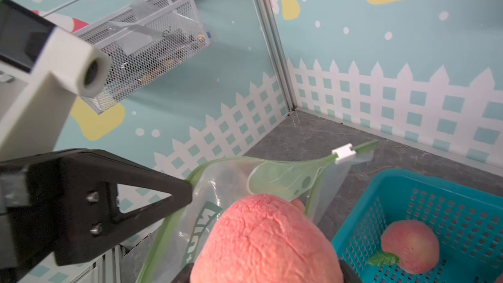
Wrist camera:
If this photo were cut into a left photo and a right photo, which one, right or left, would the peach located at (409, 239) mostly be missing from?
left
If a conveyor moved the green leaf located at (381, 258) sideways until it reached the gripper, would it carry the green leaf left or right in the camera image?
left
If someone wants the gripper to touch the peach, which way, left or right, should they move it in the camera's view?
right
